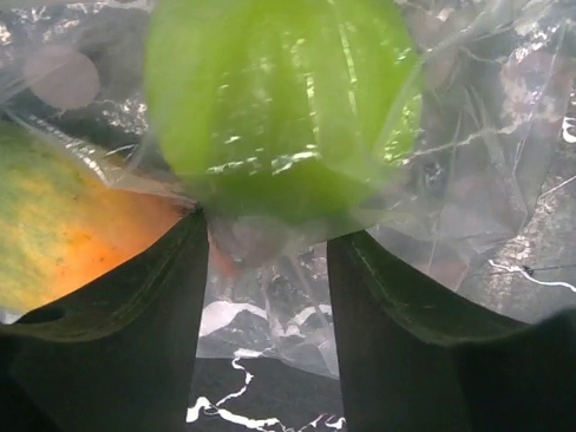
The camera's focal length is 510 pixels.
1. To reach the bag at (110,47), which is stationary, would the round green apple move closer to the camera or farther from the camera?
farther
2. The gripper stays where it is. In which sideways direction in the picture should the bag at (110,47) be moved to line up with it?
right
3. Answer right or left: where is the round green apple relative to the bag at (110,47) in the photo?
right
